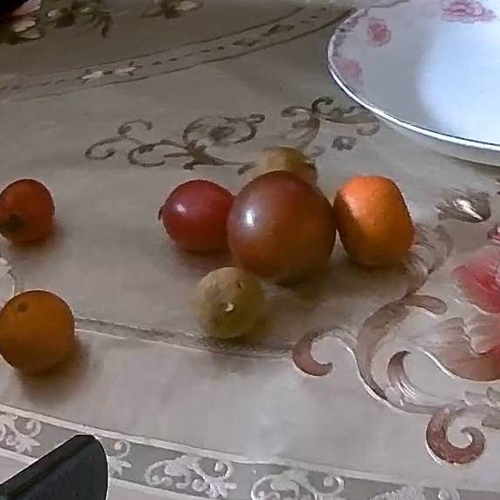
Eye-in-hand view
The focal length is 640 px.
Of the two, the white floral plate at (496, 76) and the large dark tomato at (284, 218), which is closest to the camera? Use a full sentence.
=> Measured from the camera, the closer of the white floral plate at (496, 76) and the large dark tomato at (284, 218) is the large dark tomato.
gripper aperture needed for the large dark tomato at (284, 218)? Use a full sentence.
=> The real-world width of the large dark tomato at (284, 218) is close to 4.0cm.
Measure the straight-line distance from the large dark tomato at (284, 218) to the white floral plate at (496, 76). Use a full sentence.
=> The distance separating the large dark tomato at (284, 218) and the white floral plate at (496, 76) is roughly 19.1cm.
